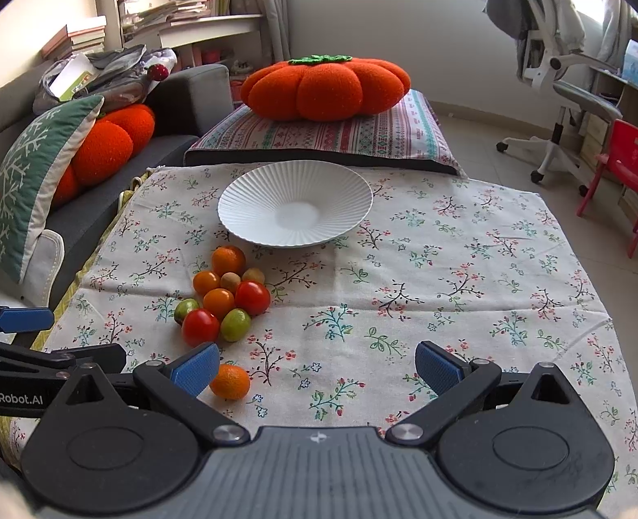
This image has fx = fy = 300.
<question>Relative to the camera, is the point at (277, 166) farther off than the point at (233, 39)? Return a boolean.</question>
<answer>false</answer>
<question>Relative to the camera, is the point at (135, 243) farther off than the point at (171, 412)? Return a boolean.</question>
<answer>true</answer>
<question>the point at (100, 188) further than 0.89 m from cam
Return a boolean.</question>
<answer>false</answer>
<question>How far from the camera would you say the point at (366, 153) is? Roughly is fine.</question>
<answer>The point at (366, 153) sits 0.52 m from the camera.</answer>
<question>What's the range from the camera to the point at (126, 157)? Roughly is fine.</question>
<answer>In camera coordinates, the point at (126, 157) has a depth of 0.53 m.</answer>
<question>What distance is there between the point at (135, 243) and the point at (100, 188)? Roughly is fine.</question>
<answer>The real-world distance between the point at (135, 243) and the point at (100, 188) is approximately 0.22 m.</answer>
